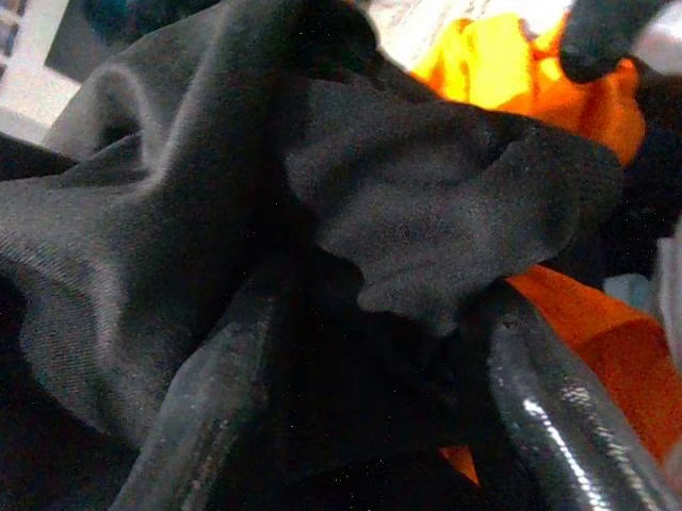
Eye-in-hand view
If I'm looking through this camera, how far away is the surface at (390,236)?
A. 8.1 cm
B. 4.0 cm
A
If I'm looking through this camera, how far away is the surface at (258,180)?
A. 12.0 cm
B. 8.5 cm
B
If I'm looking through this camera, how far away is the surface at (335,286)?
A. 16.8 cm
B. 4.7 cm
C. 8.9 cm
C
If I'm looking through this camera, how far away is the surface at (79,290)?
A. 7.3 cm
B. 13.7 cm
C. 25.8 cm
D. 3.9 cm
A
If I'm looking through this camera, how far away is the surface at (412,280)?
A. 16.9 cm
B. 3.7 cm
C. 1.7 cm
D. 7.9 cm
D
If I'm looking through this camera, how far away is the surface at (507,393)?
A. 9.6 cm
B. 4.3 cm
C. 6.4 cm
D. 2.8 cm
C
